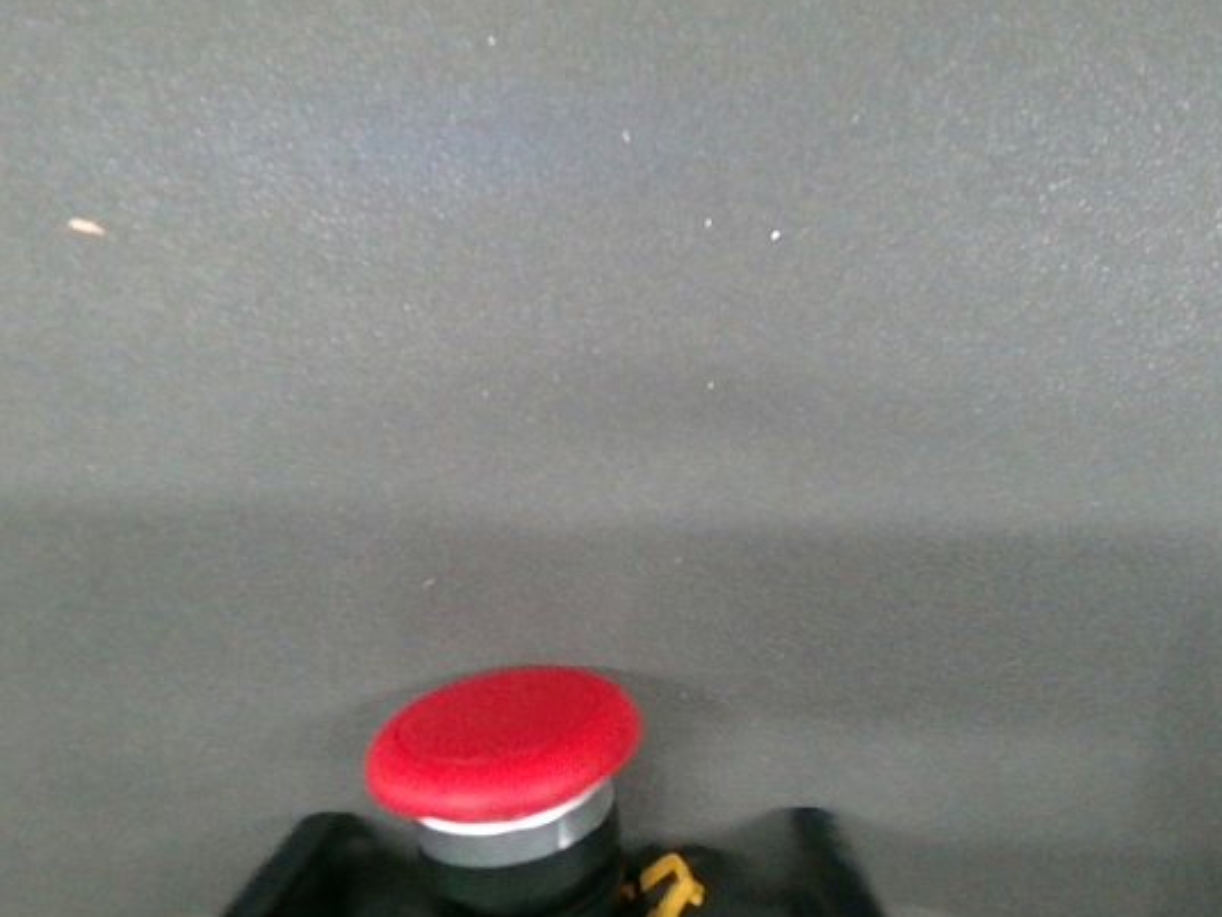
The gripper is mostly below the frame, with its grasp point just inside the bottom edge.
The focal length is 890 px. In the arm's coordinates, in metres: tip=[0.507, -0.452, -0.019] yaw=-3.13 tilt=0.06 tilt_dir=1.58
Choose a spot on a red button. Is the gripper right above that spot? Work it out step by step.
Red button: pixel (502, 740)
Going straight down, the gripper lands at: (571, 882)
Offset right in the image ~ -0.004 m
Offset up in the image ~ 0.044 m
Image right, in the arm's axes = (cos(yaw), sin(yaw)) = (cos(-3.13), sin(-3.13)) = (-1.000, -0.012)
Image up, in the arm's axes = (-sin(yaw), cos(yaw)) = (0.012, -1.000)
Move = offset right * image right + offset up * image up = -0.004 * (-1.000, -0.012) + 0.044 * (0.012, -1.000) = (0.005, -0.044) m
Target = tip + move = (0.507, -0.452) + (0.005, -0.044) = (0.512, -0.496) m
Length of the move = sqrt(0.005**2 + (-0.044)**2) = 0.044 m
Lined up (within 0.02 m)? 0.044 >= 0.02, so no
